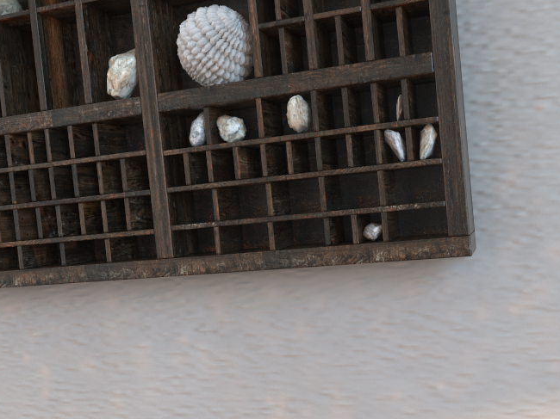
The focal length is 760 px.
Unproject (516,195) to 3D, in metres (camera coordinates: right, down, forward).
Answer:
(0.18, -0.01, 0.58)

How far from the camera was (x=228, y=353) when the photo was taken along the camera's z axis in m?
0.65

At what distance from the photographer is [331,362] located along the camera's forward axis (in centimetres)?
62

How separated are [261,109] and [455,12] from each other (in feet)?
0.52

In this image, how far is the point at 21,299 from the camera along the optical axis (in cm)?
71

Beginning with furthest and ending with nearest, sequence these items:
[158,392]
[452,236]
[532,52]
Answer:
[158,392] → [532,52] → [452,236]

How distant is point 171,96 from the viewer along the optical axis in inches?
23.4

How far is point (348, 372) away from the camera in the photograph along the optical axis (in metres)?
0.61

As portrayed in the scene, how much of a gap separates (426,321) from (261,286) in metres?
0.14

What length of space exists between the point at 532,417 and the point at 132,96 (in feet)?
1.36

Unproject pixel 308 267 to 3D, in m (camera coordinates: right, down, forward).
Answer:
(0.02, 0.04, 0.57)

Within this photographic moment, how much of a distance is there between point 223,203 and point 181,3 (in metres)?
0.17

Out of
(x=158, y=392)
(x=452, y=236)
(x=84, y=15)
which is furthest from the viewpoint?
(x=158, y=392)

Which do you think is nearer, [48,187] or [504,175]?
[504,175]

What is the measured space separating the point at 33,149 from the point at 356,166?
0.89 feet

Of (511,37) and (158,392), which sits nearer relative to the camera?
(511,37)

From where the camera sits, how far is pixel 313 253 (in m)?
0.56

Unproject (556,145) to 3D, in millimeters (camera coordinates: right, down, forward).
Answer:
(204, -47, 570)

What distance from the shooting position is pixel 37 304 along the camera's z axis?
70 centimetres

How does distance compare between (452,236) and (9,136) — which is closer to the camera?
(452,236)

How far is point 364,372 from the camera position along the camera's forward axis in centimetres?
61

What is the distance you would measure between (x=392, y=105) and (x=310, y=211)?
0.34ft

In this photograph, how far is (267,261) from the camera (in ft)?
1.89
